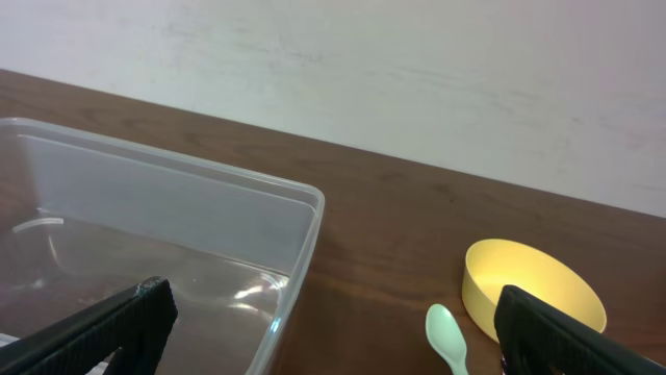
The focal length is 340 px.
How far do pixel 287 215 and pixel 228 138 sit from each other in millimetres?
317

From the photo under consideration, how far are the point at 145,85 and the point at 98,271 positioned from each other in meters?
0.440

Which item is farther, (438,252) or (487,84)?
(487,84)

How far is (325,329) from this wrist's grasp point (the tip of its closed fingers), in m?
0.210

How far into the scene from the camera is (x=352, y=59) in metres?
0.530

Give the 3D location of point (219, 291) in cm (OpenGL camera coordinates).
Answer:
(-9.9, -9.4, -30.1)

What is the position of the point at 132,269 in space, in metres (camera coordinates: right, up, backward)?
(-0.180, -0.076, -0.306)

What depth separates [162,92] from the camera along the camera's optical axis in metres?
0.622

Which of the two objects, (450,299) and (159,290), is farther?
(450,299)

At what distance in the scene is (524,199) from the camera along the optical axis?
1.805 ft

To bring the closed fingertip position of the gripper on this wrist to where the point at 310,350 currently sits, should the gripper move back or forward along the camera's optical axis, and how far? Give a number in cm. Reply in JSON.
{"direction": "forward", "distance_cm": 17.3}

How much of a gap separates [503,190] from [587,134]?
0.492 feet

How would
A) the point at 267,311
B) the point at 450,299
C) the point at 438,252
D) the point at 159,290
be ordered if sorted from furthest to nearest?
1. the point at 438,252
2. the point at 450,299
3. the point at 267,311
4. the point at 159,290

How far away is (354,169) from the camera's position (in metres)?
0.545

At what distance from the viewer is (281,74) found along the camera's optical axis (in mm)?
562

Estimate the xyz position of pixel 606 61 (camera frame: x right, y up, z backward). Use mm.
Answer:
(395, 177, -478)

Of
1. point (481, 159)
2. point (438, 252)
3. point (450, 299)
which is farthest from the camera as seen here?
point (481, 159)

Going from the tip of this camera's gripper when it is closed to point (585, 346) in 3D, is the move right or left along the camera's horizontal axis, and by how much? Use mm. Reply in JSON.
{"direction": "right", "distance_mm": 48}

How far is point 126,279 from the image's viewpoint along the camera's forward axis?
29.5 cm

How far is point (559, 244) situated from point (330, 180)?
1.070 feet

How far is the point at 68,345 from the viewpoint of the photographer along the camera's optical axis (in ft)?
0.198

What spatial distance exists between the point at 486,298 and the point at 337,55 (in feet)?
1.332

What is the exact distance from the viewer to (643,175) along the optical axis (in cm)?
54.5

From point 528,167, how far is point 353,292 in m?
0.419

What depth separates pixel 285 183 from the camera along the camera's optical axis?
0.295m

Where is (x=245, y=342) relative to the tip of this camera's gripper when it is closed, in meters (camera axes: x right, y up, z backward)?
(-0.067, -0.088, -0.170)

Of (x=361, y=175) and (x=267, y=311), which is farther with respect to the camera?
(x=361, y=175)
